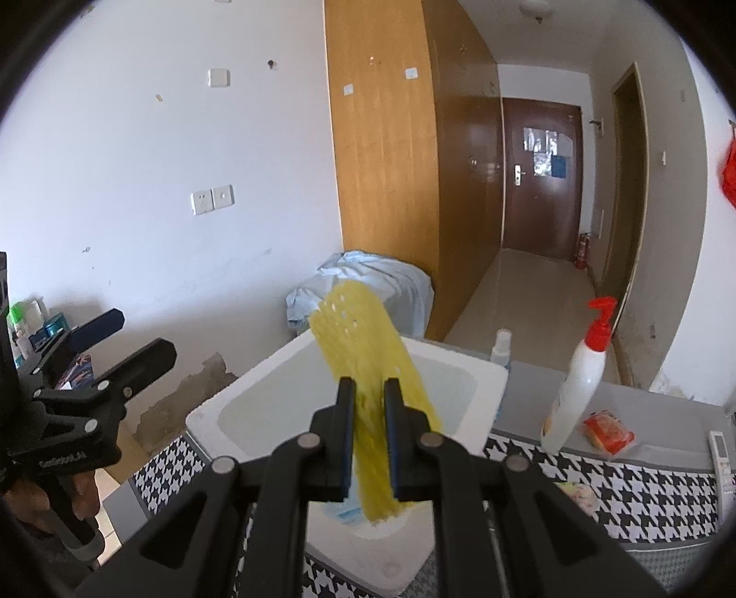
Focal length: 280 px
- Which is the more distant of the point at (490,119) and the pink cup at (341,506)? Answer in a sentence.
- I can't tell, because I don't see any pink cup.
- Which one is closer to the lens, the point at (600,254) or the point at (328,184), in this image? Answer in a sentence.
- The point at (328,184) sits closer.
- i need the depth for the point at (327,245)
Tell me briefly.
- 1.52 meters from the camera.
